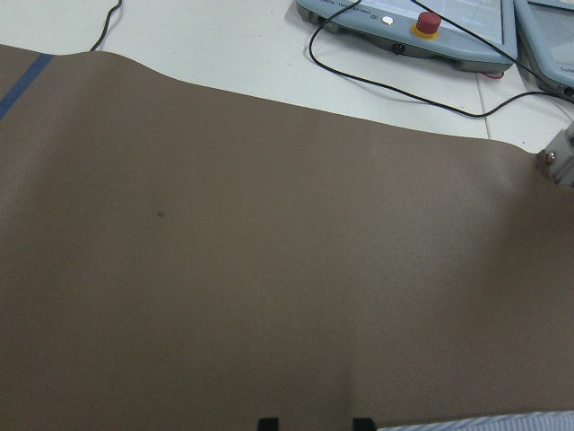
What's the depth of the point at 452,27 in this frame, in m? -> Approx. 0.551 meters
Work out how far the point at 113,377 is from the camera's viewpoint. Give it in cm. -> Approx. 18.3 centimeters
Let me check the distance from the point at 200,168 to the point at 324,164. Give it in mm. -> Approx. 80 millimeters
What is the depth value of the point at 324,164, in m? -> Approx. 0.276 meters
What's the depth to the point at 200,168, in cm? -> Approx. 26.0 centimeters
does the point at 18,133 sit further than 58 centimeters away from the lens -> No
